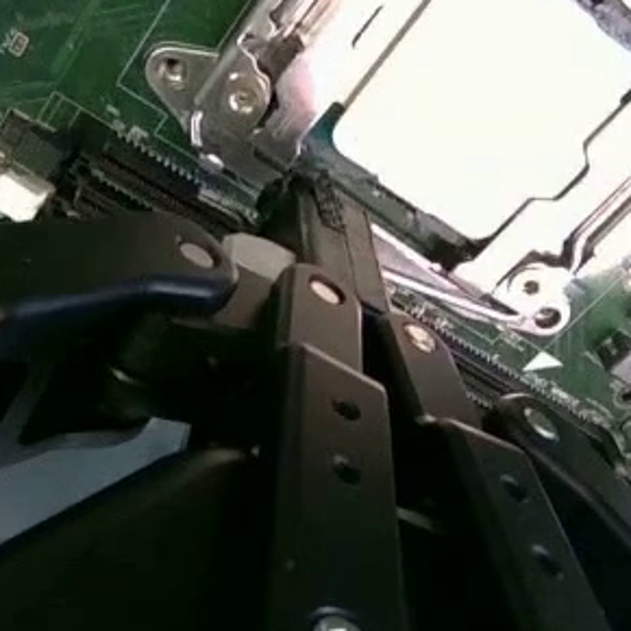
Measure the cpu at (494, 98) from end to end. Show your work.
Physical size ~ 4.4 cm
Endpoints: (414, 203), (571, 0)
Apparent size = sqrt((571 - 414)**2 + (203 - 0)**2) = 257 px
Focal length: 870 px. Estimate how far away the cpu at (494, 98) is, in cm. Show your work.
Distance from the camera = focal length * physical size / apparent size = 870 * 4.4 / 257 = 14.9 cm
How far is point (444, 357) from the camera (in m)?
0.126
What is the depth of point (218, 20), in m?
0.153
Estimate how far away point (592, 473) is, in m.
0.114
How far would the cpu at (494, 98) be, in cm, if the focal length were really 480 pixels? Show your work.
Distance from the camera = focal length * physical size / apparent size = 480 * 4.4 / 257 = 8.2 cm
